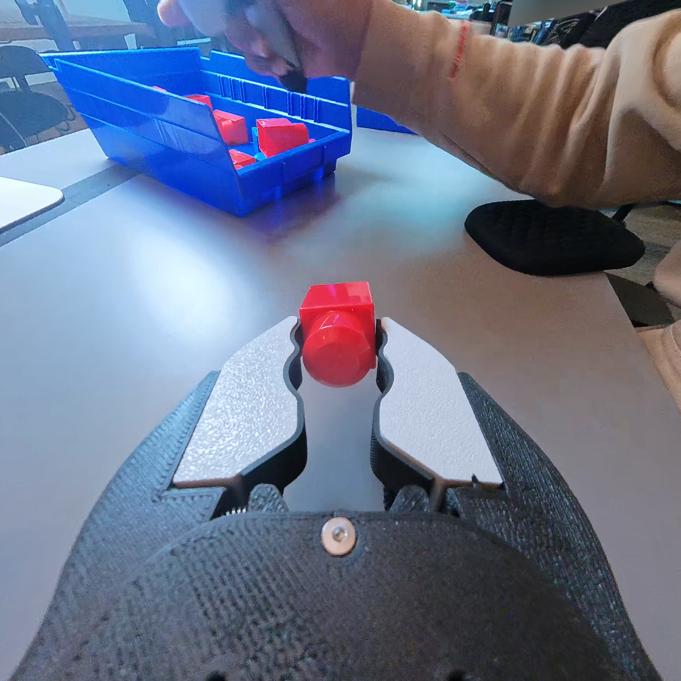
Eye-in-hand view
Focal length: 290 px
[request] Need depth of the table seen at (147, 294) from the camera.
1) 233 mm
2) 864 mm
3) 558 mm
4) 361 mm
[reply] 1)
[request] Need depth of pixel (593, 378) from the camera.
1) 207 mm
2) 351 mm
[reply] 1)
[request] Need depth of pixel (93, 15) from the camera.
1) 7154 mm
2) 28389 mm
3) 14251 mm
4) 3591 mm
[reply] 4)
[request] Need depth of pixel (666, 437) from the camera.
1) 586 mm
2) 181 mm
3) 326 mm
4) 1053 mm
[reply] 2)
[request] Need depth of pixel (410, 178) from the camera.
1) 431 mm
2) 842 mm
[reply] 1)
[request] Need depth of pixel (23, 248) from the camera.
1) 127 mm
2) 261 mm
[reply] 2)
